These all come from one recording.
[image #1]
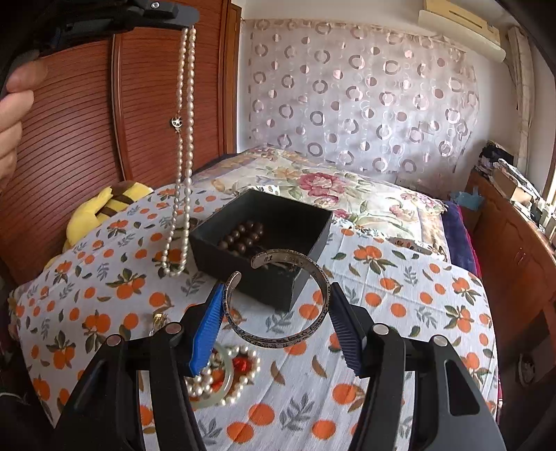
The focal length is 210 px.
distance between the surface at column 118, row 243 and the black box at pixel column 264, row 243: 24.0 centimeters
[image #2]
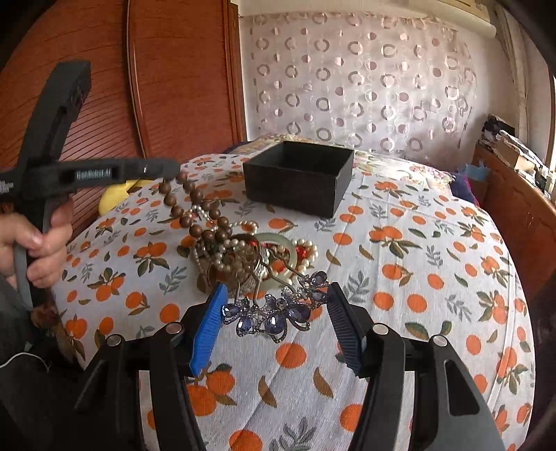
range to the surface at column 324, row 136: 199.4 centimeters
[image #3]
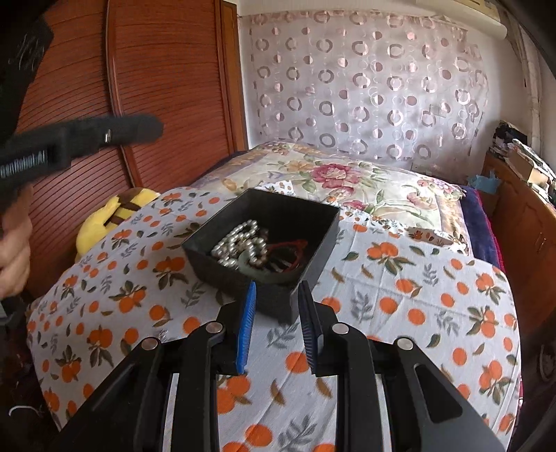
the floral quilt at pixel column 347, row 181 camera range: 99.8 centimeters
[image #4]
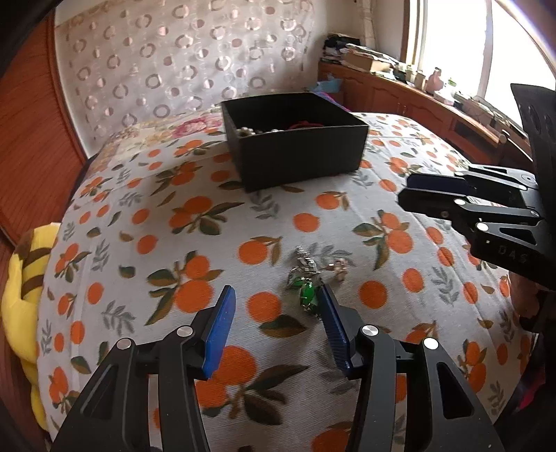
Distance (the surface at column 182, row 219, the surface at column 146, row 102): 200.7 centimeters
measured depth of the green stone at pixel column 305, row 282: 13.6 centimeters
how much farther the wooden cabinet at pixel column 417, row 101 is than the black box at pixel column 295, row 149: 78.6 centimeters
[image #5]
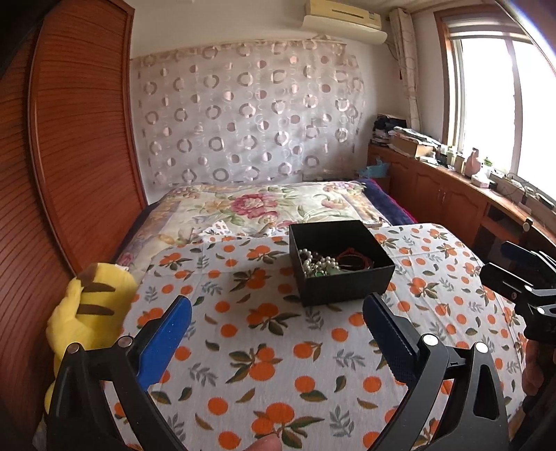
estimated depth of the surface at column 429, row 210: 136.5 centimeters
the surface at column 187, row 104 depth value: 161.5 centimeters
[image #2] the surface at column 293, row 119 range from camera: 201.3 centimeters
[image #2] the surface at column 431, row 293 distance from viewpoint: 16.2 centimeters
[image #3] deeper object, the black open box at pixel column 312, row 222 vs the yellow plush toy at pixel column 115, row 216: the yellow plush toy
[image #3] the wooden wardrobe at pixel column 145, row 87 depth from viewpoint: 64.0 centimeters
